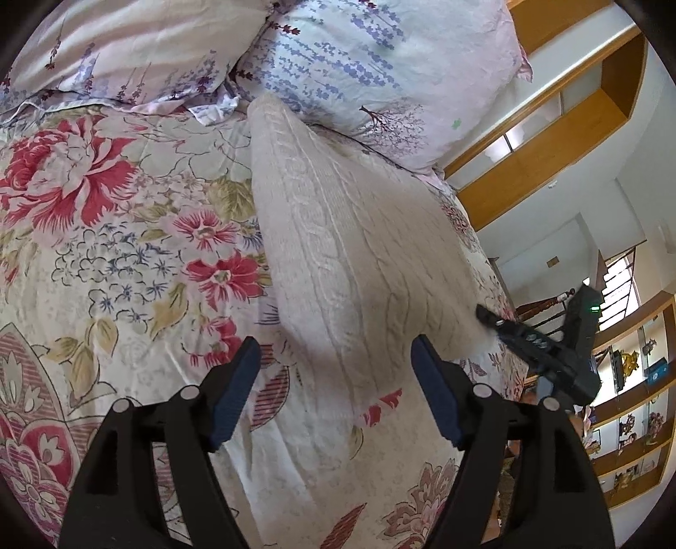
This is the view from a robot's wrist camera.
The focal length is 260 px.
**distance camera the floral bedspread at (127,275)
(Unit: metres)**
0.098 metres

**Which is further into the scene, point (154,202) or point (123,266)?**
point (154,202)

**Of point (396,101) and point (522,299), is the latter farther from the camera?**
yes

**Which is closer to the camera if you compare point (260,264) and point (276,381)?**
point (276,381)

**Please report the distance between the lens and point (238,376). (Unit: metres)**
0.085 metres

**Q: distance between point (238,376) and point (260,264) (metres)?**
0.083 metres

